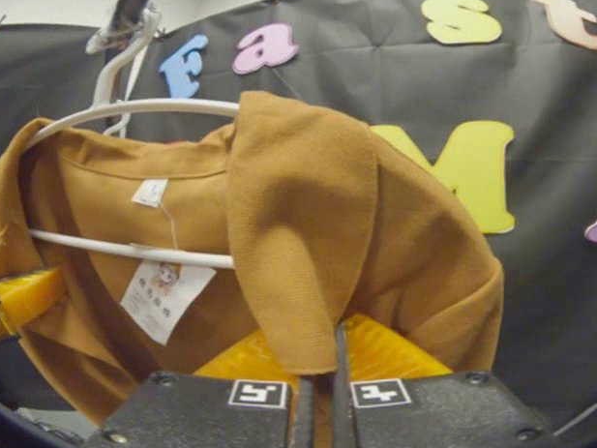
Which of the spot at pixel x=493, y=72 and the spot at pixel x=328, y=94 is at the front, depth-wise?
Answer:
the spot at pixel x=493, y=72
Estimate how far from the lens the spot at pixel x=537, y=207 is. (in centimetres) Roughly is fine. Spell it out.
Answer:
forty-three centimetres
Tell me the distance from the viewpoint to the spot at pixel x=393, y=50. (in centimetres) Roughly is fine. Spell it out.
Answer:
fifty centimetres
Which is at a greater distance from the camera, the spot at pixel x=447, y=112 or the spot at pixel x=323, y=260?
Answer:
the spot at pixel x=447, y=112
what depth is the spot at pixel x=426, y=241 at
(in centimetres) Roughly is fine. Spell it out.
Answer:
thirteen centimetres
